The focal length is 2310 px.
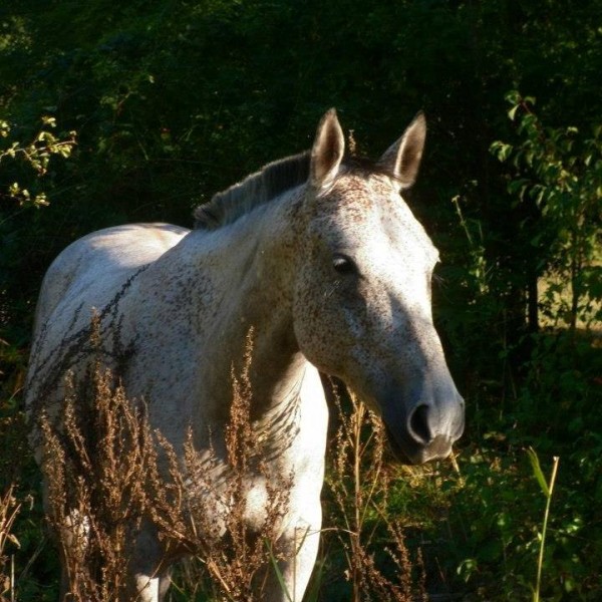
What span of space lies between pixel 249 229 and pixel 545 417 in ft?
7.31

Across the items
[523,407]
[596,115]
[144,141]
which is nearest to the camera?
[523,407]

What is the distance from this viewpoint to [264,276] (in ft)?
23.3

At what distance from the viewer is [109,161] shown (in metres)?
14.8

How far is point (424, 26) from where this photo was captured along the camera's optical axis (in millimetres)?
13055

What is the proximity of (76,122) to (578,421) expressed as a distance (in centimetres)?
762

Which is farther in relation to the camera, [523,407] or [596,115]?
[596,115]

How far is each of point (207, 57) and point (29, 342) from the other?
2.18m

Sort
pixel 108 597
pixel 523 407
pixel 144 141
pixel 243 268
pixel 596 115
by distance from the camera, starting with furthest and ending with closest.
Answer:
pixel 144 141, pixel 596 115, pixel 523 407, pixel 243 268, pixel 108 597

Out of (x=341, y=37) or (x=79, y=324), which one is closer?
(x=79, y=324)

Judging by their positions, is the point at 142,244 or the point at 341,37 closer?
the point at 142,244

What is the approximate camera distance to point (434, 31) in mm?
13023

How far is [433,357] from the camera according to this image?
6.01m

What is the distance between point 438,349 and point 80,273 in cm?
515

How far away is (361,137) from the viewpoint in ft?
45.3

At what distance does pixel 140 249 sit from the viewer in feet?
34.6

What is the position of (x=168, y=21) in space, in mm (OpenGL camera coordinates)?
(-859, 1805, -14937)

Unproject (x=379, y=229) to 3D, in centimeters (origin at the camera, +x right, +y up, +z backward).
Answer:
(22, 20, -646)

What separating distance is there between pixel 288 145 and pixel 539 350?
13.6 feet

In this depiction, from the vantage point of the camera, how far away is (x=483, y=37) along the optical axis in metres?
13.6

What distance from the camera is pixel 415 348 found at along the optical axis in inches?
237

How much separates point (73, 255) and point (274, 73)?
326cm

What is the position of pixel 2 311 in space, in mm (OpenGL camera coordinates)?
(-1929, -68, -14945)
